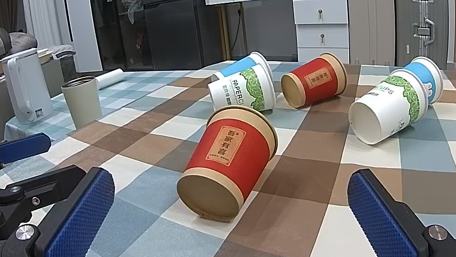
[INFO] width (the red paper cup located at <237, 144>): 5.7 cm.
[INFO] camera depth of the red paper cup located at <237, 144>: 22.4 cm.
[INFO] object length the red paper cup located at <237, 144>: 10.3 cm.
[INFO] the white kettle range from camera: 75.5 cm.
